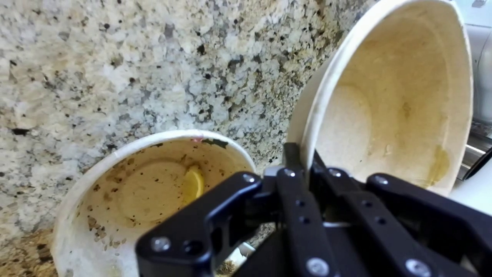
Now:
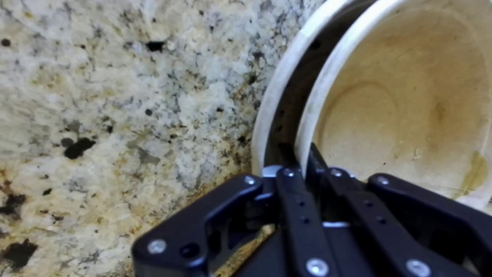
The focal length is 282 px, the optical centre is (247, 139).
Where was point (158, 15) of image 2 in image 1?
[29, 112]
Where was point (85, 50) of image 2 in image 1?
out of view
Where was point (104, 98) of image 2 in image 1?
out of view
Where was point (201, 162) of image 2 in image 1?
[43, 213]
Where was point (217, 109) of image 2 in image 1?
[67, 178]
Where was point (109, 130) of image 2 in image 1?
out of view
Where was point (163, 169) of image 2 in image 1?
[4, 215]
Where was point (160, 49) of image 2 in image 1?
[25, 133]
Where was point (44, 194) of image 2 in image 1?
out of view
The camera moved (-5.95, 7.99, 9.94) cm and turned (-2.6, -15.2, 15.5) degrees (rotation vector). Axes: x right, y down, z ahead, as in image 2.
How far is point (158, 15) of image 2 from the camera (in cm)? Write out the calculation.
Match in image 1: (29, 112)
Lens distortion: small
Corrected for the turn = (29, 112) rotated by (2.6, 15.2, -15.5) degrees = (128, 146)
Shift in y = 146 - 15 = 131 px
Pixels from centre = 146 - 139 = 7 px
Depth = (focal length * move down - pixels from centre * move ahead) / shift = (282 * 7.99 - 7 * 9.94) / 131 = (2253.18 - 69.58) / 131 = 2183.6 / 131 = 16.7 cm
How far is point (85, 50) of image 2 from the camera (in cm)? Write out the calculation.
Match in image 1: out of view, so can't triangulate
Estimated depth ≈ 15.8 cm
